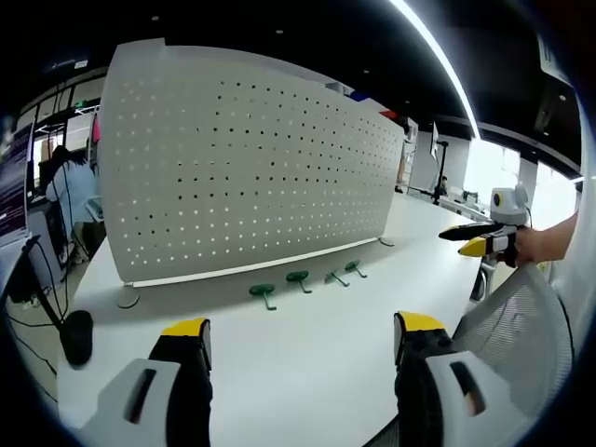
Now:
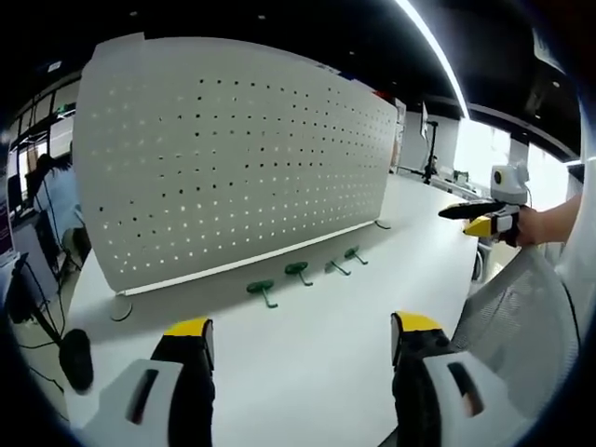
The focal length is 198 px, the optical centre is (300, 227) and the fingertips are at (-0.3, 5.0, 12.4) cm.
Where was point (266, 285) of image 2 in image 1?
[267, 289]
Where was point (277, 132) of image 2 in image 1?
[286, 148]
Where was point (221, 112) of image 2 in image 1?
[236, 125]
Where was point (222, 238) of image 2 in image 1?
[230, 243]
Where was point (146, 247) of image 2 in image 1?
[159, 243]
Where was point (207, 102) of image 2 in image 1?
[223, 116]
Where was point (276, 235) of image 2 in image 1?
[280, 244]
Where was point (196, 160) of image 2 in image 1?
[211, 169]
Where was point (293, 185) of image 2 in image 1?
[300, 199]
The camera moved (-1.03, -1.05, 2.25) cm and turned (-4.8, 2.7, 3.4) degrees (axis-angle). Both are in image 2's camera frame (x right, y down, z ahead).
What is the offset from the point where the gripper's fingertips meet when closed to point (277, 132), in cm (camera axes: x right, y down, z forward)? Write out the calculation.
Match in image 1: (286, 148)
Lens distortion: small
With the camera's turn undone = (286, 148) rotated by (4.8, -2.7, -3.4) degrees = (270, 129)
Disparity in x = 270 − 277 = -7 px, too small to triangulate
Estimated depth ≈ 29.3 cm
Right of the camera ≈ -3.8 cm
Down from the camera ≈ -15.5 cm
Offset = (right, down, depth) − fingertips = (-3.8, -15.5, 29.3) − (-0.3, 5.0, 12.4) = (-3.5, -20.5, 16.9) cm
Is that point where the fingertips would close? no
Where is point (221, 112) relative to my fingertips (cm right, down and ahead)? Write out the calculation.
Match in image 1: (236, 125)
Lens distortion: too large to triangulate
Estimated depth ≈ 22.4 cm
Right of the camera ≈ -11.1 cm
Down from the camera ≈ -16.1 cm
Offset = (right, down, depth) − fingertips = (-11.1, -16.1, 22.4) − (-0.3, 5.0, 12.4) = (-10.8, -21.1, 10.0) cm
Is that point where the fingertips would close? no
